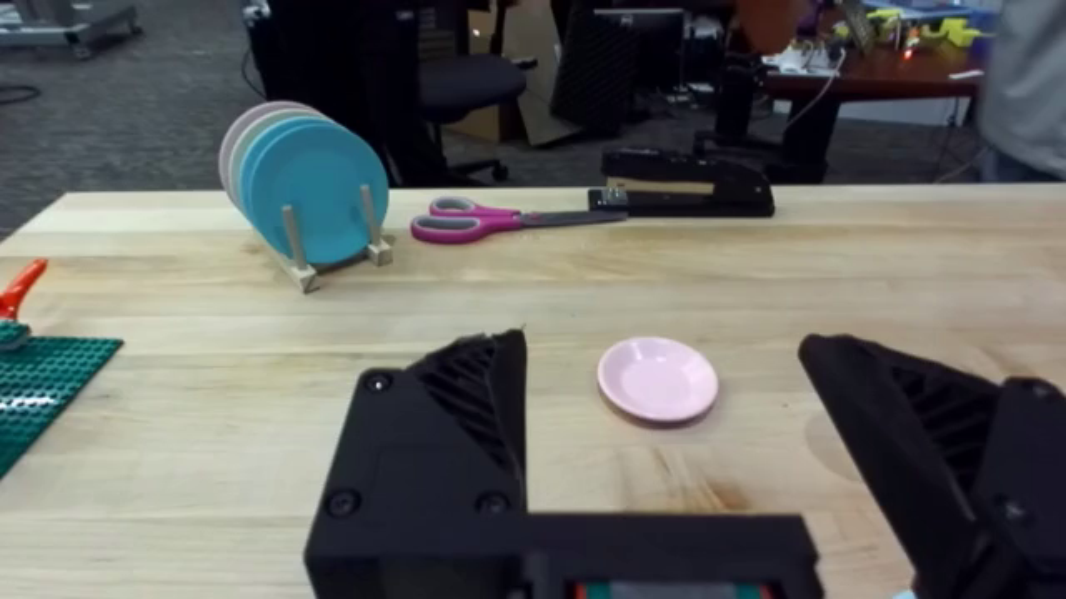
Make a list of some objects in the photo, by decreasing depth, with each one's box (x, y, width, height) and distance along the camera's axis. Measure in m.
computer monitor: [595, 8, 90, 84], 3.216 m
cardboard box: [445, 10, 80, 133], 2.926 m
black office chair: [420, 0, 106, 181], 1.996 m
wooden desk: [765, 45, 218, 58], 1.324 m
black stapler: [588, 148, 187, 70], 0.587 m
pink scissors: [410, 196, 218, 49], 0.576 m
small pink plate: [218, 101, 90, 92], 0.503 m
blue plate: [243, 121, 145, 142], 0.490 m
blue plate: [233, 115, 90, 100], 0.469 m
green pegboard: [0, 338, 122, 140], 0.417 m
small pink plate: [598, 338, 122, 86], 0.412 m
wooden desk: [0, 185, 1066, 414], 0.362 m

